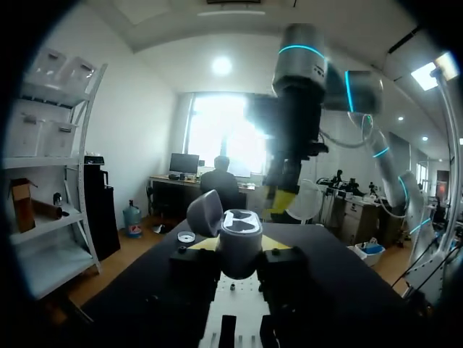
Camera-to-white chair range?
roughly 1159 mm

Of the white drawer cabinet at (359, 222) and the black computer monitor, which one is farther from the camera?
the black computer monitor

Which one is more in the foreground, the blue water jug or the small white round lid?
the small white round lid

